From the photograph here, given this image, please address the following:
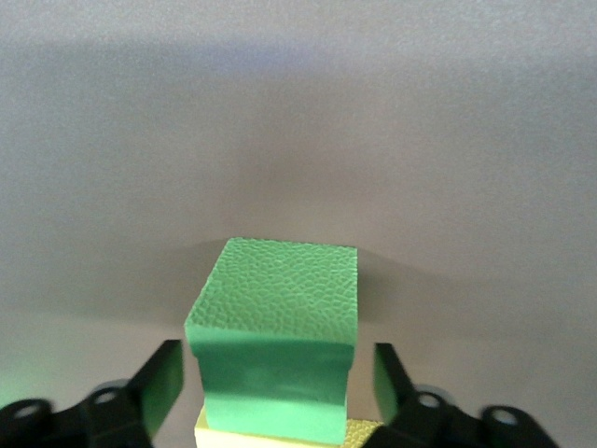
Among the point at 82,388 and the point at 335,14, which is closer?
the point at 335,14

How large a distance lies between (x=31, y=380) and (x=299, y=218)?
9.13 inches

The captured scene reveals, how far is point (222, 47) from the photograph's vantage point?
0.438 feet

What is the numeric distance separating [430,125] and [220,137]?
0.276 feet

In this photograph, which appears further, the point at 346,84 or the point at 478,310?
the point at 478,310

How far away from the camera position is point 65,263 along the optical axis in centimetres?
19.4

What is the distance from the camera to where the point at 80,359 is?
0.232 m

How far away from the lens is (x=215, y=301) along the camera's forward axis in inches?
5.41

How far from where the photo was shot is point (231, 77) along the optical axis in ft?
0.455

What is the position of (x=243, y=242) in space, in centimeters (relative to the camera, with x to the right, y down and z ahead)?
(-2.7, 0.7, 17.1)

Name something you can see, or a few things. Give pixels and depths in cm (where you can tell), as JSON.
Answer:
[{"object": "pale yellow block", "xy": [366, 434]}, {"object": "green block", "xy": [275, 345], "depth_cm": 12.6}]

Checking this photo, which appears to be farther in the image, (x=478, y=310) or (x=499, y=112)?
(x=478, y=310)

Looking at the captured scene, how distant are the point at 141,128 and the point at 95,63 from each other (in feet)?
0.094

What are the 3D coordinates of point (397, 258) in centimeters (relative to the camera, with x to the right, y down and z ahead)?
(4.5, 1.4, 16.8)

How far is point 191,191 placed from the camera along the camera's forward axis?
0.164 m

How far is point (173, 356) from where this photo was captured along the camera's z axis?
141 millimetres

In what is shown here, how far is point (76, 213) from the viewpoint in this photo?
0.177m

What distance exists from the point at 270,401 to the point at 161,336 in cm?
10.0
